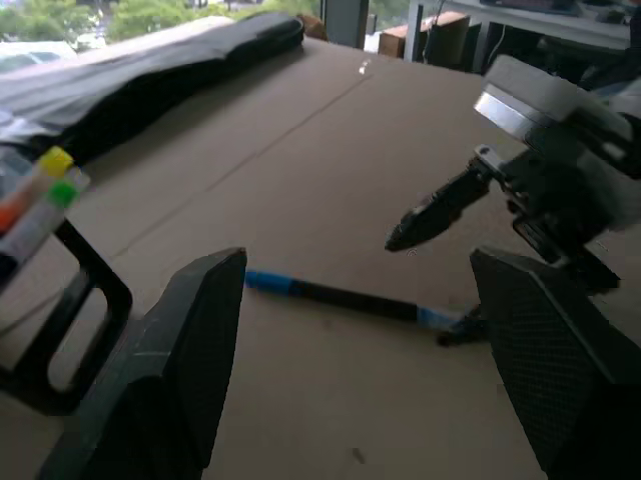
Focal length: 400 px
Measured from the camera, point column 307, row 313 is 24.9cm away.
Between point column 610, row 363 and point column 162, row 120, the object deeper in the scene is point column 162, row 120.
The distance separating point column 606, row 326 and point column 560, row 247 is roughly 15.6cm.
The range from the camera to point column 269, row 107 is 50.9cm.
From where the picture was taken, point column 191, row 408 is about 6.4cm away.
